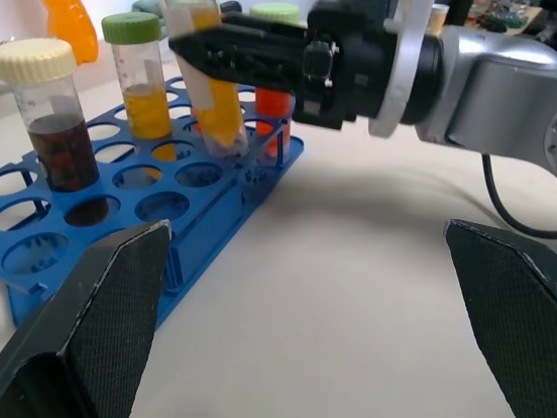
Depth of pixel x=506, y=208 from the viewer? Measure in mm.
The depth is 284 millimeters.

So how far away from us is pixel x=131, y=120 in this picture? Measure in mm.
Looks like 271 millimeters.

Distance of pixel x=231, y=227 from the lens? Measure in mm.
Its depth is about 259 millimeters.

Find the distance between pixel x=89, y=23 and the camera. Measure in mm.
Depth: 549 millimeters.

What's the distance to pixel x=141, y=96 from the camera position? Measure in mm.
About 259 millimeters from the camera.

Which of the two, pixel x=114, y=120 or pixel x=31, y=254, is further from the camera?
Pixel x=114, y=120 is farther.

